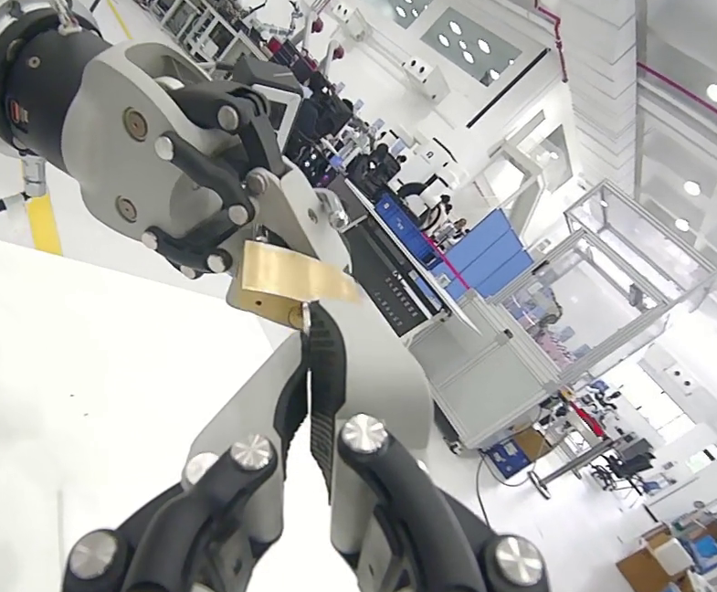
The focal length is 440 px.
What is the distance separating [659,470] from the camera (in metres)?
5.93

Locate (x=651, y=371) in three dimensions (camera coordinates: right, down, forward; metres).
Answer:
(3.867, 0.995, 6.155)

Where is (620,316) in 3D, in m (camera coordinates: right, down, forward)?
(1.832, 0.146, 3.288)

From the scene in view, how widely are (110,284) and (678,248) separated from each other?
3.50 meters

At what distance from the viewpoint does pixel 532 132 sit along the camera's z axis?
665.4 centimetres

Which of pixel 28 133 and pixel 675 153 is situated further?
pixel 675 153

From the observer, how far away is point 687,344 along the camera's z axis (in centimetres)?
604.6

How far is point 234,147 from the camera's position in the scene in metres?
0.15

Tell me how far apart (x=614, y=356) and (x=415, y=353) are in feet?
4.49

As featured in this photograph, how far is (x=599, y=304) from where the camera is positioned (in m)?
3.39

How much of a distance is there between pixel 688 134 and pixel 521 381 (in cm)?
391.9

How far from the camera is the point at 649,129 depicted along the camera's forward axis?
586.5 centimetres

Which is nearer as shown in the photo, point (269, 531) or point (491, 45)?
point (269, 531)

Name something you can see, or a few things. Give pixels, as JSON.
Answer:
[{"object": "small silver key", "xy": [306, 317]}]

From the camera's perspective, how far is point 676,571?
13.793 feet

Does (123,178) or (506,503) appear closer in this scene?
(123,178)

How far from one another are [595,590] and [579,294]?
2367 mm

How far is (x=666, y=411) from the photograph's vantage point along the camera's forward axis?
599.9cm
